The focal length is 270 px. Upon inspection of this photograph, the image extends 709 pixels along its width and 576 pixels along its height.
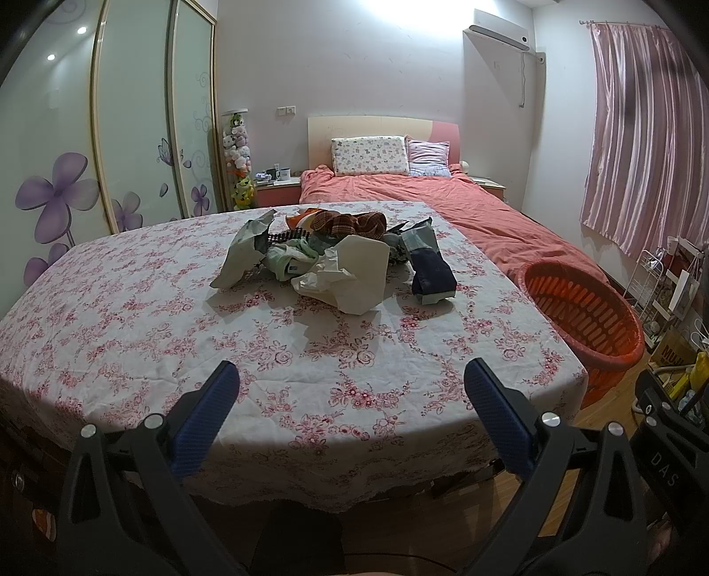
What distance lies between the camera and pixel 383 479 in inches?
7.64

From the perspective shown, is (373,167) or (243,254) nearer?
(243,254)

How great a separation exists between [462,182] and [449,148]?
0.506 m

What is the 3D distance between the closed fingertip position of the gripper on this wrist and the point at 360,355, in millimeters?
119

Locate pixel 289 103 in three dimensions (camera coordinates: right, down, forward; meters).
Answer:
(-0.574, -1.644, 1.952)

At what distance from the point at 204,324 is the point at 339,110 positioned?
2422 millimetres

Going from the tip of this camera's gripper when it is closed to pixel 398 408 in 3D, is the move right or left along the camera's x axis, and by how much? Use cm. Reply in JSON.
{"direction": "right", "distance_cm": 3.5}

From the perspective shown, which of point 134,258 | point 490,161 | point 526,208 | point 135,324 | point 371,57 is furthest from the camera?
point 526,208

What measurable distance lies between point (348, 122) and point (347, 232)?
7.422 ft

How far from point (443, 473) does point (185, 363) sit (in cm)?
27.0

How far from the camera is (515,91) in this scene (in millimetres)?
2018

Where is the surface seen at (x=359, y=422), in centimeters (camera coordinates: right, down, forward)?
(0.4, 9.9, 18.7)

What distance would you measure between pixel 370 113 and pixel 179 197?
1.758m

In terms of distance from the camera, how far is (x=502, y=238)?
3.647 ft

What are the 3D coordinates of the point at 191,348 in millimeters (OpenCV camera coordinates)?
(-169, 60, 243)

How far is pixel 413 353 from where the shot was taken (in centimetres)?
24.7

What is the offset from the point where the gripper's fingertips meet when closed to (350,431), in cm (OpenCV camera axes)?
(-0.3, 6.9, 5.1)

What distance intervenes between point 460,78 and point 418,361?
2930mm

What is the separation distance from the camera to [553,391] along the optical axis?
20.1 cm

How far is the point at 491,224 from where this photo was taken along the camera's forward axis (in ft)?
4.107

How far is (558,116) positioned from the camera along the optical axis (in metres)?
1.862

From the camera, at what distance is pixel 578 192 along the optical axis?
1.902 metres

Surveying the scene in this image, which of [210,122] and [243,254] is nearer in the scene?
[243,254]

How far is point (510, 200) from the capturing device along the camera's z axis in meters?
2.751

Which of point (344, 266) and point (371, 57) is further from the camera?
point (371, 57)

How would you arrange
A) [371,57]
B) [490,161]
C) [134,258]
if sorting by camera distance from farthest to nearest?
[490,161], [371,57], [134,258]

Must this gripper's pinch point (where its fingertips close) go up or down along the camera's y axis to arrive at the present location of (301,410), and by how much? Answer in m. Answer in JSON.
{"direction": "down", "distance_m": 0.059}
